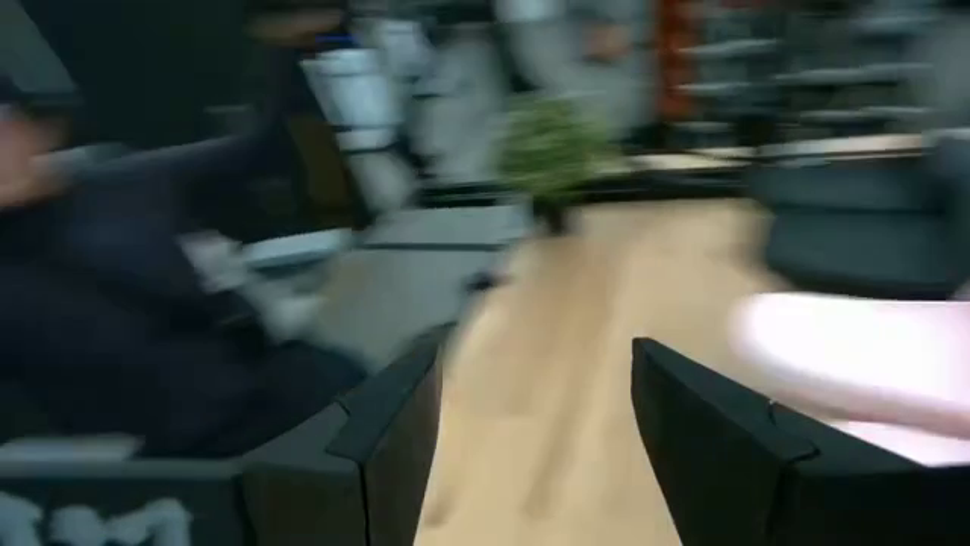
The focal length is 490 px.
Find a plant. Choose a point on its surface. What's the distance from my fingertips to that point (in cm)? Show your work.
Where the fingertips would meet: pixel (536, 358), depth: about 10.9 cm
Plant: pixel (553, 150), depth: about 67.8 cm
Ahead = object depth - fingertip depth = 67.8 - 10.9 = 56.9 cm
Right of the fingertips: about 8.0 cm
Down from the fingertips: about -19.1 cm
Straight-line distance = sqrt(ahead^2 + right^2 + down^2) = sqrt(56.9^2 + 8.0^2 + (-19.1)^2) = 60.6 cm
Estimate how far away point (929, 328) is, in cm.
27.8
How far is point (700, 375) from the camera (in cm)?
8.5
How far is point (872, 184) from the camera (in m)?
0.395
